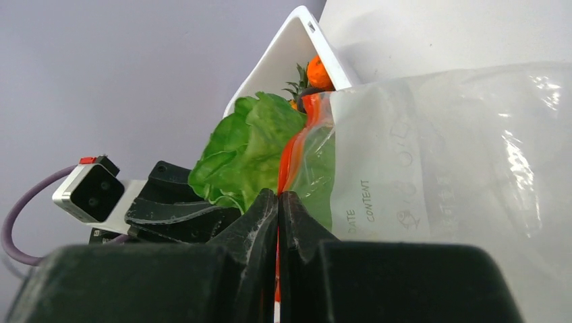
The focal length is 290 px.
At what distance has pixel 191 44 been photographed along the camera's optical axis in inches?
24.70

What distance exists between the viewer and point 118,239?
269 mm

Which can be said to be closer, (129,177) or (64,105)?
(64,105)

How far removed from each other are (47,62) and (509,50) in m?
0.715

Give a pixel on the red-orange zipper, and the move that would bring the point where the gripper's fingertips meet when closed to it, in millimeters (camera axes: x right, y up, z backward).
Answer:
[293,158], offset (8, 19, -13)

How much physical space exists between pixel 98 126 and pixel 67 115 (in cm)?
5.3

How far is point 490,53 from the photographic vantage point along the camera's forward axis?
1.238ft

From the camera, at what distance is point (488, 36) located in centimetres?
38.6

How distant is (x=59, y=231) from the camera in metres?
0.576

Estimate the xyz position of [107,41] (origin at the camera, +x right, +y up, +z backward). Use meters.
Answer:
(-0.334, 0.226, -0.545)

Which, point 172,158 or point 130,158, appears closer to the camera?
point 130,158

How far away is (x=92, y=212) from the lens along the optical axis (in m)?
0.248

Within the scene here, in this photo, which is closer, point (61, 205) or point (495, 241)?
point (61, 205)

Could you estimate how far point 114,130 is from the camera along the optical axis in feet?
1.927

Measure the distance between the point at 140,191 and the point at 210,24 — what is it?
0.493 meters

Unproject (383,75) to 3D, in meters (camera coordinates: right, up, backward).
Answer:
(0.177, 0.152, -0.516)

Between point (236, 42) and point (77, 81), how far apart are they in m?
0.333

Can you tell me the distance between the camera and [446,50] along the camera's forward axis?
43.1 cm

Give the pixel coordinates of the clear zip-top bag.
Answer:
(459, 155)
